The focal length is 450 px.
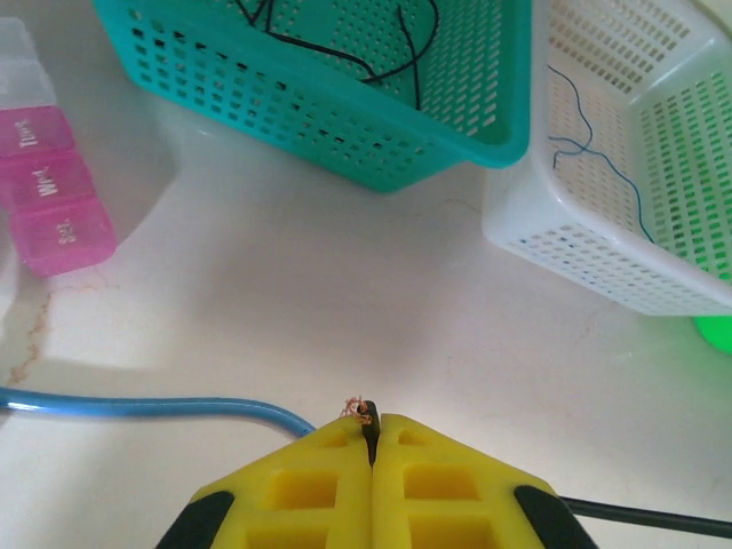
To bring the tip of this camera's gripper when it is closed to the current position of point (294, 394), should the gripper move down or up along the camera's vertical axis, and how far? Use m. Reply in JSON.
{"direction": "down", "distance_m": 0.033}

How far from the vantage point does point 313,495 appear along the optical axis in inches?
2.88

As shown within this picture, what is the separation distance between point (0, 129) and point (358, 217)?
0.201m

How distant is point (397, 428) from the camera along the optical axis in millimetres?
85

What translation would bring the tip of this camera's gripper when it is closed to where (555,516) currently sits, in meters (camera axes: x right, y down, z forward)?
(0.023, -0.004, -0.036)

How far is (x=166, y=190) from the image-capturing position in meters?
0.264

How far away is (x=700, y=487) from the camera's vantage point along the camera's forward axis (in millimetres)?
358

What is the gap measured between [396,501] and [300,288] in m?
0.222

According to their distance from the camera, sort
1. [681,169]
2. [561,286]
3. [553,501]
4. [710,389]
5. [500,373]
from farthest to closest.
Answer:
[681,169] > [710,389] > [561,286] > [500,373] > [553,501]

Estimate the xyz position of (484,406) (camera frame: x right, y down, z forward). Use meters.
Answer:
(0.079, 0.089, 0.302)

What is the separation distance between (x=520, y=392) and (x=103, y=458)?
10.13 inches

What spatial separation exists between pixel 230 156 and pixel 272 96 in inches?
2.78

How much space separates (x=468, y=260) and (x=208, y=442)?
21.8cm

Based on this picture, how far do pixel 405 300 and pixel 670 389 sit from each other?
264 millimetres

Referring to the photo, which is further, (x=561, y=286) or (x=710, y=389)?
(x=710, y=389)

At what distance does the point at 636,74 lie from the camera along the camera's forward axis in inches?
19.87

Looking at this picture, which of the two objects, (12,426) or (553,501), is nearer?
(553,501)

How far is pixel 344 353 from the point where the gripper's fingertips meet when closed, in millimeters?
181

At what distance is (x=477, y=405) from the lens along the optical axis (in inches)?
11.79

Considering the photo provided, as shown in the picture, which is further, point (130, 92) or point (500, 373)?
point (500, 373)

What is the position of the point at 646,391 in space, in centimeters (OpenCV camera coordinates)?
(23.4, 9.9, 37.2)

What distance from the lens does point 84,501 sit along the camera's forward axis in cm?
19.6

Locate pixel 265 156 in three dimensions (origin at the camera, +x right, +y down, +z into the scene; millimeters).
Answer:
(-68, -79, 302)

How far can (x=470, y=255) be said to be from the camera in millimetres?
346

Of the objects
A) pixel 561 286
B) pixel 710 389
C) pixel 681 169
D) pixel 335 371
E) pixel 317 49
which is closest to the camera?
pixel 335 371

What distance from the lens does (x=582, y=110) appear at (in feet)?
1.587

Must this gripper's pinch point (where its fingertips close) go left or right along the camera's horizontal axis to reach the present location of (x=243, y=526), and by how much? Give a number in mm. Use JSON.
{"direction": "left", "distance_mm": 17}
